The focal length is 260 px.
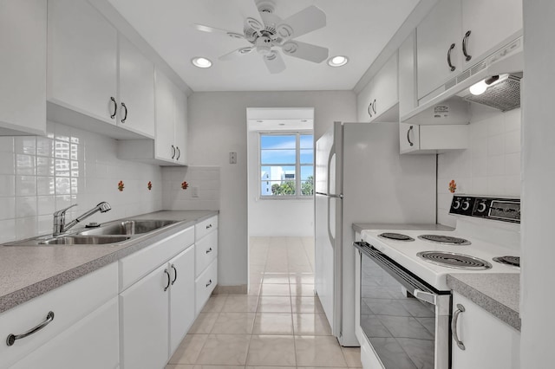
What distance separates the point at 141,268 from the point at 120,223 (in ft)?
2.82

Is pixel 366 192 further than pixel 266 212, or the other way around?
pixel 266 212

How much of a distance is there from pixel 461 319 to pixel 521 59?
76cm

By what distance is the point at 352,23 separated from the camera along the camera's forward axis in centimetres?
170

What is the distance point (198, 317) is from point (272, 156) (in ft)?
14.3

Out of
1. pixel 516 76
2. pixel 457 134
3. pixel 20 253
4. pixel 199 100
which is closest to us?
pixel 516 76

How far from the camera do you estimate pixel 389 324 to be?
1200 mm

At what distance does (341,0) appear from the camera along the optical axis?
4.87ft

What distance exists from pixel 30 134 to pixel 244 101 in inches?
82.0

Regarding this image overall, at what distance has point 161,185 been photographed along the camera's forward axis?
2898 mm

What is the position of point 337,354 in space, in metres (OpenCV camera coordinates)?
(0.42, 1.17, 1.81)

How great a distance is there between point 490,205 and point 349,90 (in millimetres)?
1955

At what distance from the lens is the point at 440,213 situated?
6.06ft

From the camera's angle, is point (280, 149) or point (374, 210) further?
point (280, 149)

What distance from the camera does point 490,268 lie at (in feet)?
2.95

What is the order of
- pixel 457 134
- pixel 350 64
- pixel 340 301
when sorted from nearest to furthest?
pixel 457 134
pixel 340 301
pixel 350 64

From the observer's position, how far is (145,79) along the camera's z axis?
6.50ft

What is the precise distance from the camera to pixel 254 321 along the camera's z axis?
7.38 ft

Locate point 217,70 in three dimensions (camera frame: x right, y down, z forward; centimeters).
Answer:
(-54, -103, 237)

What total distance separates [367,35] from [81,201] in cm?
222

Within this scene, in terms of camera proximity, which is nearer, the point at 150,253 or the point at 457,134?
the point at 150,253

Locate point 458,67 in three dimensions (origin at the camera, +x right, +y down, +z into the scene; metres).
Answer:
(0.90, -0.58, 1.30)

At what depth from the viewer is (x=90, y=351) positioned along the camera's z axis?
935 millimetres
